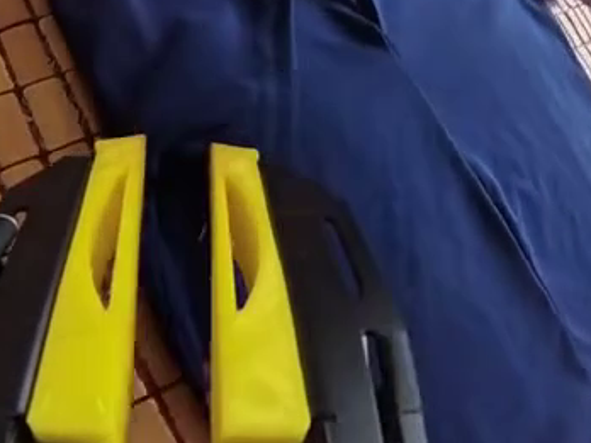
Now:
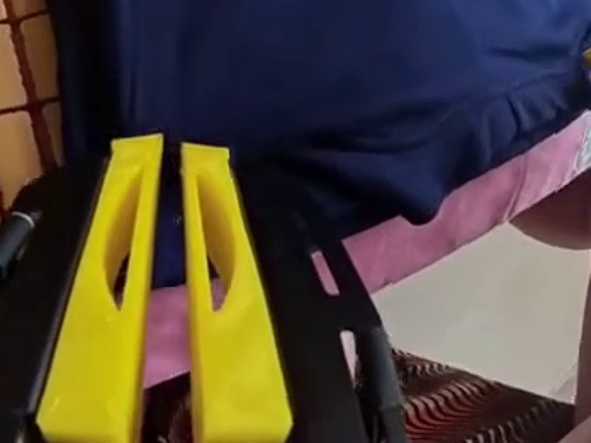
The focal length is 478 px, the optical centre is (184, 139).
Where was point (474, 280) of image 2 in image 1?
hidden
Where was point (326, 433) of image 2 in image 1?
on the gripper
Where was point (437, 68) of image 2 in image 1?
[565, 398]
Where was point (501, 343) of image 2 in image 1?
hidden
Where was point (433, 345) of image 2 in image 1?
out of view
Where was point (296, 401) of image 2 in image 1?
on the gripper
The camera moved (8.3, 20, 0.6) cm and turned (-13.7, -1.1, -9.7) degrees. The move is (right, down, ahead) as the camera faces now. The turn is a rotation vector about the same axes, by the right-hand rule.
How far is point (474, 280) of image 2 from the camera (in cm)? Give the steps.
Same point in image 1: hidden, so can't triangulate
Depth ≈ 103.6 cm
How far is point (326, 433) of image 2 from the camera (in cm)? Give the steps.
Same point in image 1: it moves with the camera, so can't triangulate
Depth ≈ 5.9 cm
